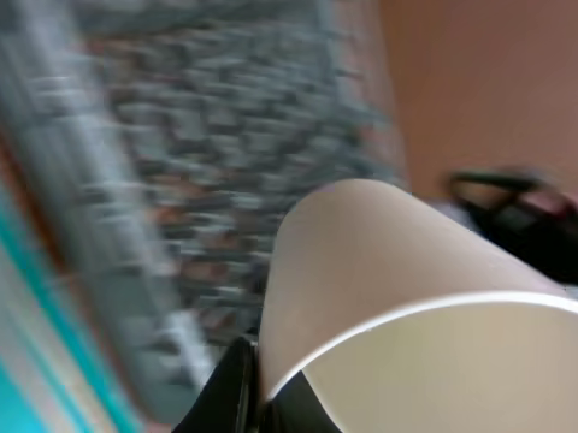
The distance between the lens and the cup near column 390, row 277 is 74 mm.
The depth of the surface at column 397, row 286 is 71 mm.
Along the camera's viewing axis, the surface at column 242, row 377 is 71 mm out.
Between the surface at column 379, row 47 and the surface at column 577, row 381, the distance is 826 mm.
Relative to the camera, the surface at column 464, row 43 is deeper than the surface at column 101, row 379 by 455 mm.
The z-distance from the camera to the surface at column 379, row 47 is 817 mm.
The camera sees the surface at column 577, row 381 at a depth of 97 mm.
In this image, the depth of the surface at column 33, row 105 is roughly 211 mm.
